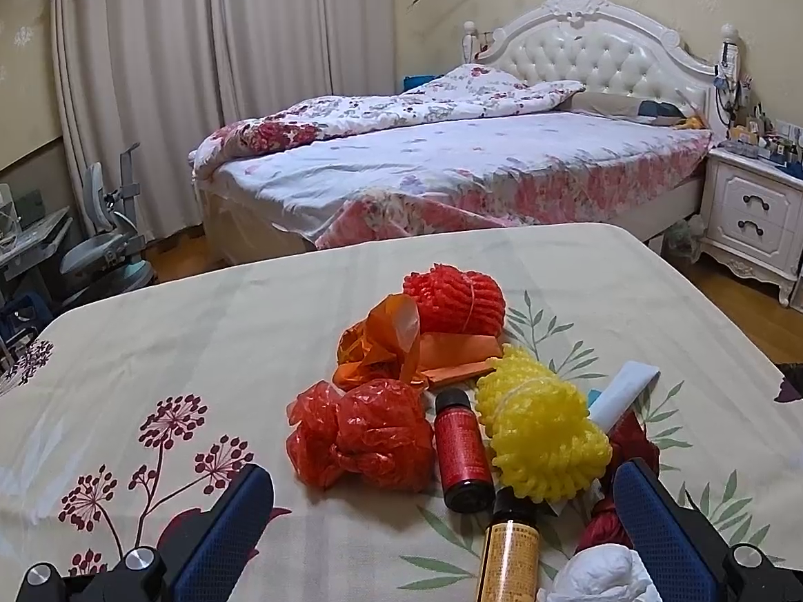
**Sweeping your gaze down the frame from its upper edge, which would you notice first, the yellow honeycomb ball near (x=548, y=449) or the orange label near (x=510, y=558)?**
The yellow honeycomb ball

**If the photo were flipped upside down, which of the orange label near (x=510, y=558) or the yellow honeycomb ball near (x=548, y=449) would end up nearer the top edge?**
The orange label

